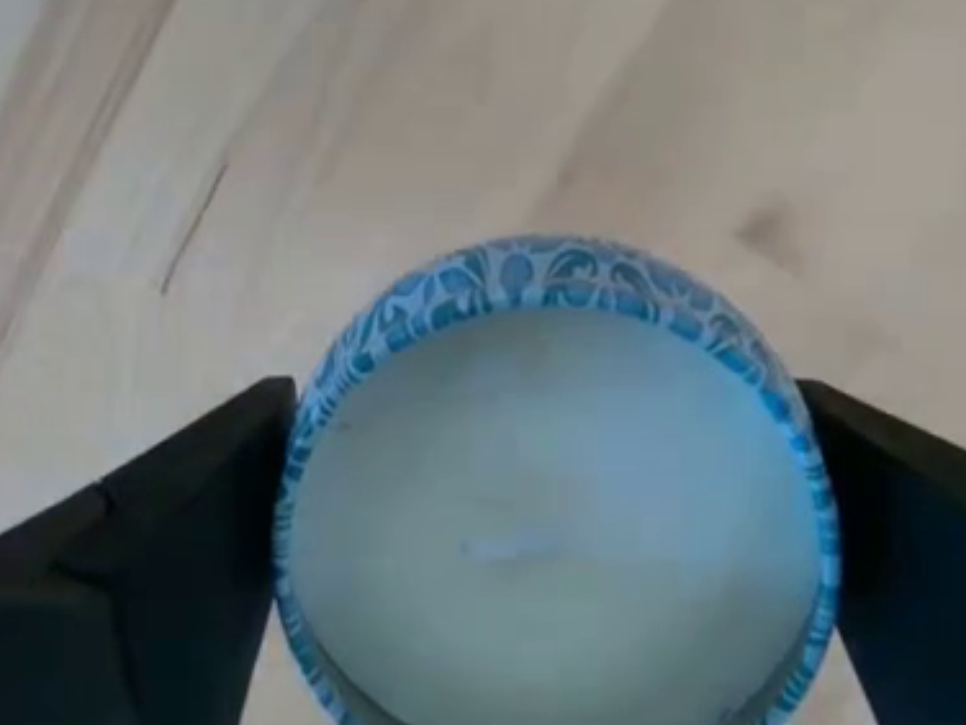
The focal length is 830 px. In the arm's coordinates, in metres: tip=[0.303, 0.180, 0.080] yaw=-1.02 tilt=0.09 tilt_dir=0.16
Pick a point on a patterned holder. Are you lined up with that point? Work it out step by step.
Patterned holder: at (535, 271)
Spot straight below the gripper: (551, 418)
Offset right in the image: about -0.005 m
Offset up in the image: about 0.026 m
Image right, in the arm's axes = (cos(yaw), sin(yaw)) = (cos(-1.02), sin(-1.02)) = (0.523, -0.852)
Image up, in the arm's axes = (-sin(yaw), cos(yaw)) = (0.852, 0.523)
Move = offset right * image right + offset up * image up = -0.005 * (0.523, -0.852) + 0.026 * (0.852, 0.523) = (0.020, 0.018) m
New position = tip + move = (0.303, 0.180) + (0.020, 0.018) = (0.323, 0.198) m
Length of the move = sqrt(0.020^2 + 0.018^2) = 0.027 m
Lined up (within 0.02 m)? 0.027 >= 0.02, so no
